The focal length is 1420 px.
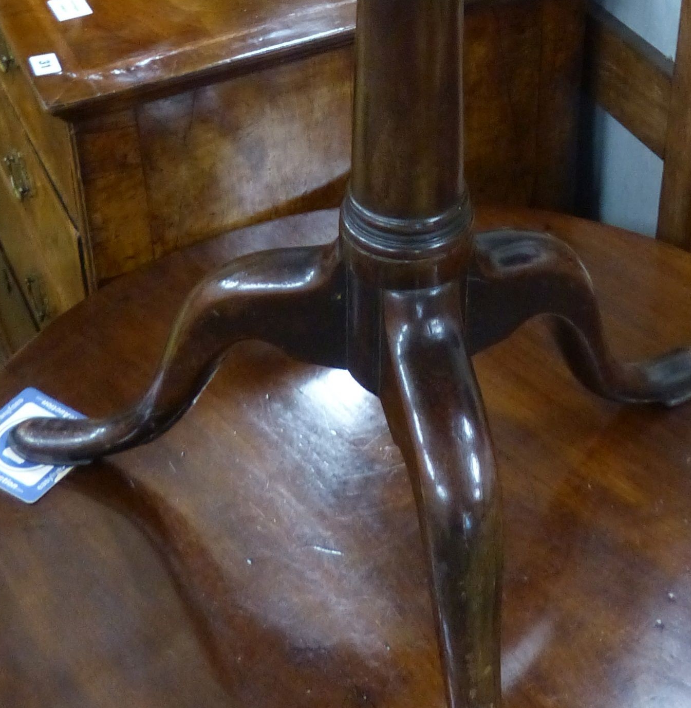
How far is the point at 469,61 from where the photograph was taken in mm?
1277

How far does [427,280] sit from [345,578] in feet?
0.77

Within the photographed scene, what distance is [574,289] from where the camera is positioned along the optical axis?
1.01 m

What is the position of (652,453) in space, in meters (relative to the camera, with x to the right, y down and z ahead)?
(0.23, 0.08, 1.08)

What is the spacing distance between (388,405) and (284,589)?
168 mm

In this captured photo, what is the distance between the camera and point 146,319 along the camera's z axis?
119cm

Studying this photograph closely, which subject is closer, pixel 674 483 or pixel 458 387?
pixel 458 387

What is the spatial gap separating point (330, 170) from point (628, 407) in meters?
0.35

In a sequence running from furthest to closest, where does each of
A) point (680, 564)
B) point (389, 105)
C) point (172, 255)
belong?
point (172, 255), point (680, 564), point (389, 105)

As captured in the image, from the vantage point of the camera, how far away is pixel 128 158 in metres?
1.15

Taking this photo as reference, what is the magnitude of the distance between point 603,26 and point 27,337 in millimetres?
750

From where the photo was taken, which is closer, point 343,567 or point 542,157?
point 343,567

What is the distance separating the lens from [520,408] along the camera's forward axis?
1.13 metres

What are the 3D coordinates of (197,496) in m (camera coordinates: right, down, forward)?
(-0.11, 0.10, 1.07)

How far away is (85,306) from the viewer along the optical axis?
121cm

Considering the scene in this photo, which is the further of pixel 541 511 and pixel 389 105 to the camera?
pixel 541 511

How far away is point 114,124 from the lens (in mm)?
1124

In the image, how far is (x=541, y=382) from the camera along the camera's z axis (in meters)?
1.16

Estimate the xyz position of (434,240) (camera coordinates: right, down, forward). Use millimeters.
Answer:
(57, -72, 895)

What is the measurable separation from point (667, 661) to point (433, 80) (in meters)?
0.41

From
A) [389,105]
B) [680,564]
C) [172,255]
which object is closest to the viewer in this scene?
[389,105]

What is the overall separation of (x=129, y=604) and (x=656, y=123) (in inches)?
25.8

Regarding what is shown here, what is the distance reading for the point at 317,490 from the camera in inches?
42.5
